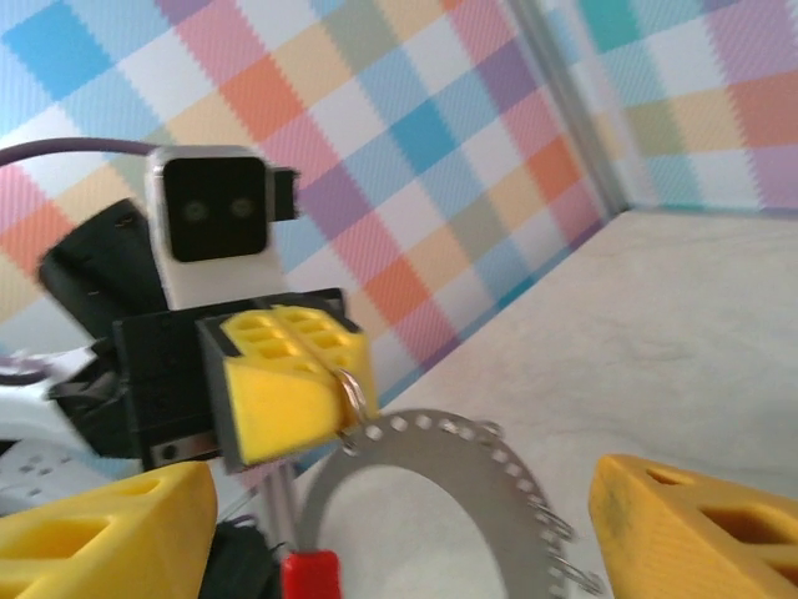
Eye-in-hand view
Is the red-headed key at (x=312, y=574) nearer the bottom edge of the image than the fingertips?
yes
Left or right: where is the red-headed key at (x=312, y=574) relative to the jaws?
left
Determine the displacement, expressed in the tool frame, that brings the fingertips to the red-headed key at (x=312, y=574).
left: 25 millimetres, then down: 61 millimetres, then forward: 24 millimetres
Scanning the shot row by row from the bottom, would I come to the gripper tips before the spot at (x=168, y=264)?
yes
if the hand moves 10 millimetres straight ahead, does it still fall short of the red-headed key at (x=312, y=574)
yes
